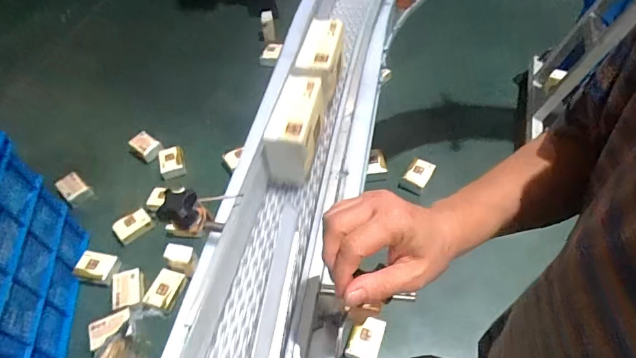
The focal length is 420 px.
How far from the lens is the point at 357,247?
292 mm

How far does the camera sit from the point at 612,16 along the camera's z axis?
1.32m

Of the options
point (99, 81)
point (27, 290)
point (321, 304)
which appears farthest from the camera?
point (99, 81)

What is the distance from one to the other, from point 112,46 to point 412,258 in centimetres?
179.2

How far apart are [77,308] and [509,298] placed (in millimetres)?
1344

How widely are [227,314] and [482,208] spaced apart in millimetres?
293

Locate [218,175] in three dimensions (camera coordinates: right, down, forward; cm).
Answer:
(-43.8, -1.4, 184.9)

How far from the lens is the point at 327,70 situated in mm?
578

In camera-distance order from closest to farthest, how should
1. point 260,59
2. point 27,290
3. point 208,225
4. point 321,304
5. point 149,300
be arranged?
point 321,304, point 208,225, point 27,290, point 149,300, point 260,59

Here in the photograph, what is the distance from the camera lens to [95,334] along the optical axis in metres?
1.23

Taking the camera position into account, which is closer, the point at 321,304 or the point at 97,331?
the point at 321,304

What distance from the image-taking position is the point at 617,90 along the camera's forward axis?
27.4 centimetres

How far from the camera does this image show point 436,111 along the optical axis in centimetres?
186.2

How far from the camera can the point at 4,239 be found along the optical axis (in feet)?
3.56

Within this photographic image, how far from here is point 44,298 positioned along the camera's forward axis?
118.1cm

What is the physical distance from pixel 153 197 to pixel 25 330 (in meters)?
0.57

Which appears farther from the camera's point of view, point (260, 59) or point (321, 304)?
point (260, 59)

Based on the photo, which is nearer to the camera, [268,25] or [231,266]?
[231,266]

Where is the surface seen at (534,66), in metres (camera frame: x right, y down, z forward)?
(0.943, -0.490, 1.816)

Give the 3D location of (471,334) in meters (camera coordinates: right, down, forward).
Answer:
(0.485, 0.489, 1.317)

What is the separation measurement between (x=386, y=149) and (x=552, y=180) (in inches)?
64.33

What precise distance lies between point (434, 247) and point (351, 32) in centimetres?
59.5

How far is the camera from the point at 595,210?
9.86 inches
